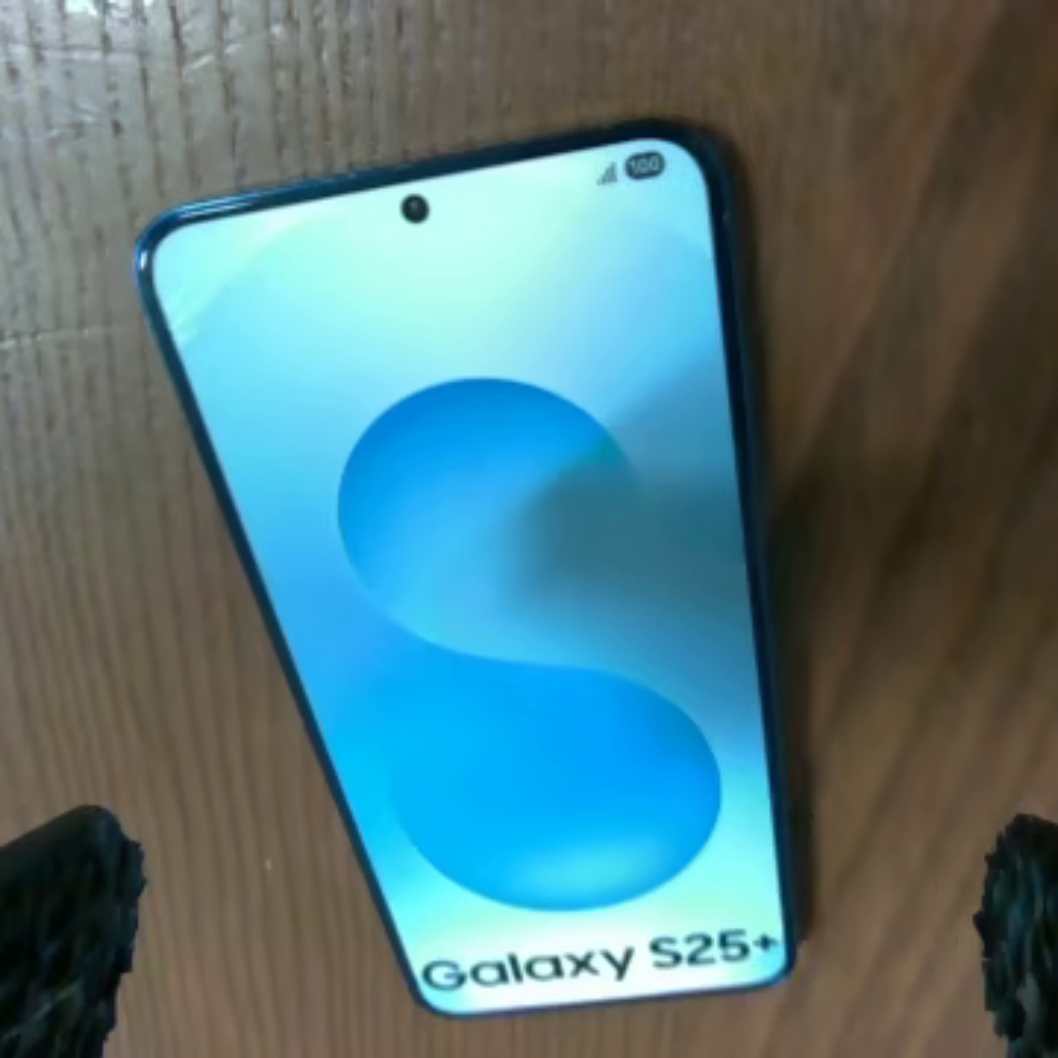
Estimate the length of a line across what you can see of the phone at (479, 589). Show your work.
Real span ≈ 7.5 cm
Edge pixels: (267, 623), (758, 545)
Apparent span = √((758 − 267)² + (623 − 545)²) = 497 px
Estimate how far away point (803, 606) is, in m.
0.154
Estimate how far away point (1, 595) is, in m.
0.152
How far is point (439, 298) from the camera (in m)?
0.124
